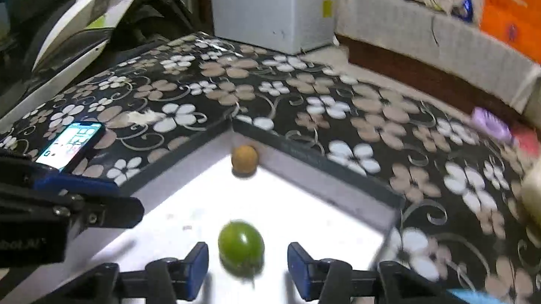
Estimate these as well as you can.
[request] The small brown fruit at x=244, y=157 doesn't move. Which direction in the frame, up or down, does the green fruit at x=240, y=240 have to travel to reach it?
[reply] up
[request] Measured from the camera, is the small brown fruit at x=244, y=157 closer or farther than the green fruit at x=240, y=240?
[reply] farther
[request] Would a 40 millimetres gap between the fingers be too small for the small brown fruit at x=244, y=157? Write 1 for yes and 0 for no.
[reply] 0
